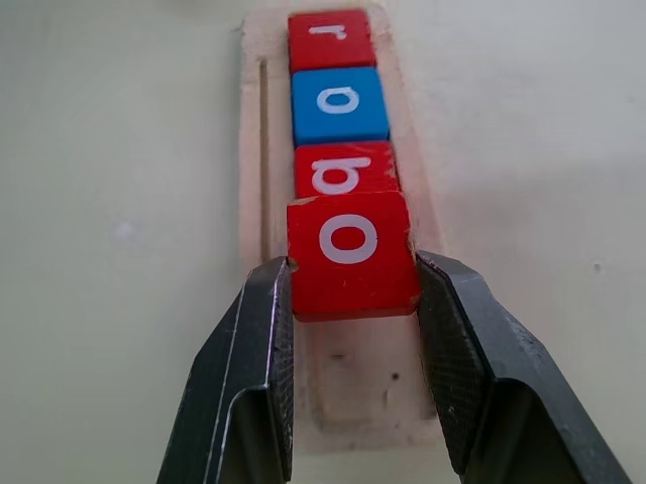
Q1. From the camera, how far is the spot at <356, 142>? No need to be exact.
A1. 13 cm

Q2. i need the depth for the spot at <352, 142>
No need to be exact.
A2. 13 cm

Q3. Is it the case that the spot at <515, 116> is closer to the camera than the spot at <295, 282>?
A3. no

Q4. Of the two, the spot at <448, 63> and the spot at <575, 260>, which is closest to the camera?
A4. the spot at <575, 260>

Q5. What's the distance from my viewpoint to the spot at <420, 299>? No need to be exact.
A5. 9 cm

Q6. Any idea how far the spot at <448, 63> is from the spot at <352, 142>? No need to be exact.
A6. 6 cm

